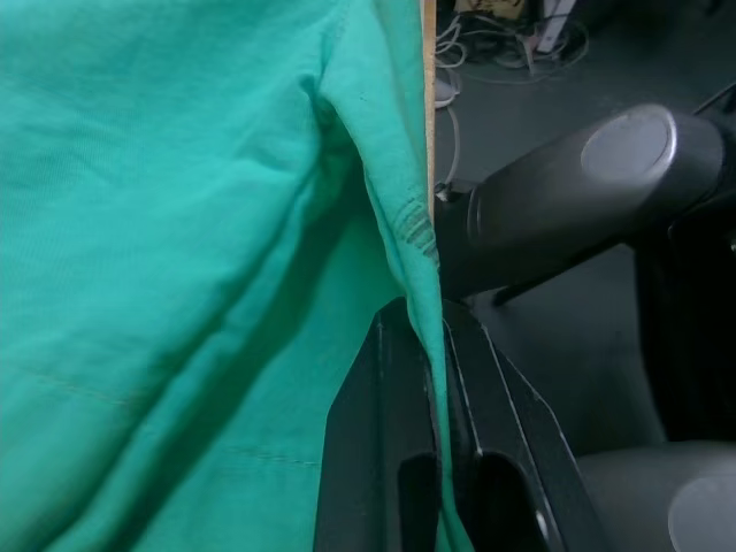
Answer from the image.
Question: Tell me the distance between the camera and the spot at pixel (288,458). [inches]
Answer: 3.6

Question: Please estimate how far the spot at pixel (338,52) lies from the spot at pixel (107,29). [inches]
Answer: 2.4

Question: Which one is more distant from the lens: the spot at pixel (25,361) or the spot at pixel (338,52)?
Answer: spot at pixel (338,52)

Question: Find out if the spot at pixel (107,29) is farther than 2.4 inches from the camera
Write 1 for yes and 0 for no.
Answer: 1

